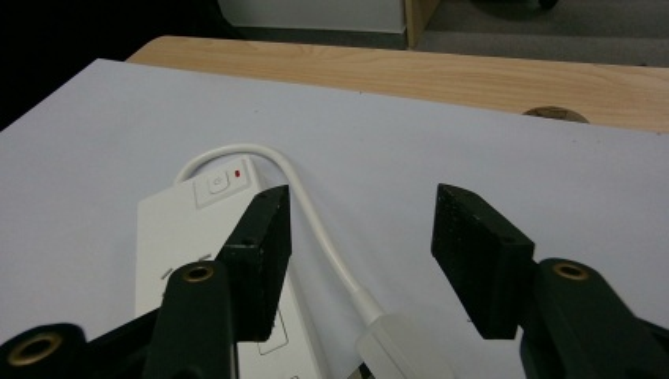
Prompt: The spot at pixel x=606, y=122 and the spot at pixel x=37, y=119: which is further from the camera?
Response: The spot at pixel x=37, y=119

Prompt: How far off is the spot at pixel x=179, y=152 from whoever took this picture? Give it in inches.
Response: 11.9 in

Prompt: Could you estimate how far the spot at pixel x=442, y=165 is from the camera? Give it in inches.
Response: 9.0 in

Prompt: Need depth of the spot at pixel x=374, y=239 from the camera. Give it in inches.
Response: 8.1 in

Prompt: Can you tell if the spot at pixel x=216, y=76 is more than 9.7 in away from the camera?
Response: Yep

